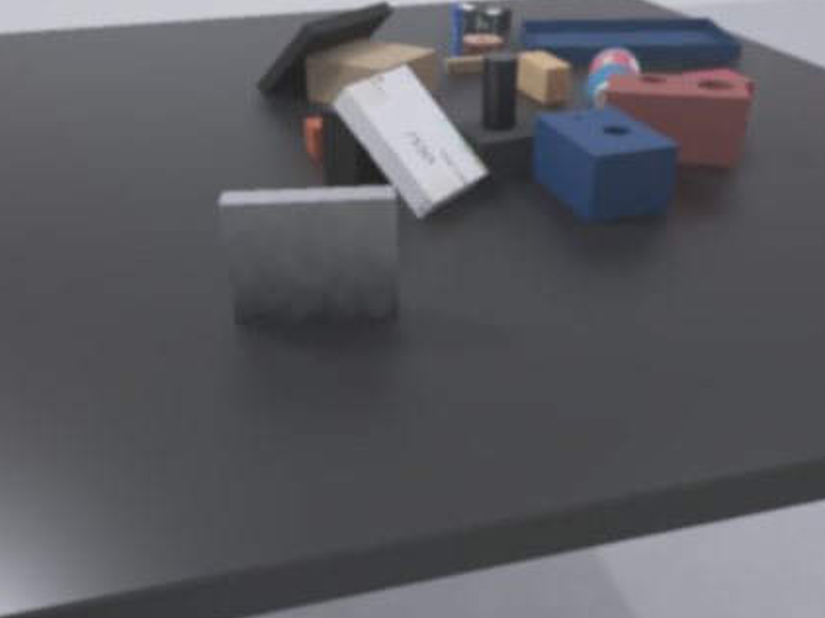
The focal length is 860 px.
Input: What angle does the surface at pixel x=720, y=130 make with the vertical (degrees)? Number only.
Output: 0
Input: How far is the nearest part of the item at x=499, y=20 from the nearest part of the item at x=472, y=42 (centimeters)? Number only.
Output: 6.3
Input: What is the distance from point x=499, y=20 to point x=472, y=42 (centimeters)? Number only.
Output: 12.2
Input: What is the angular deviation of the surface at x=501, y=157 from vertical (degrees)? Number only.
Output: 0
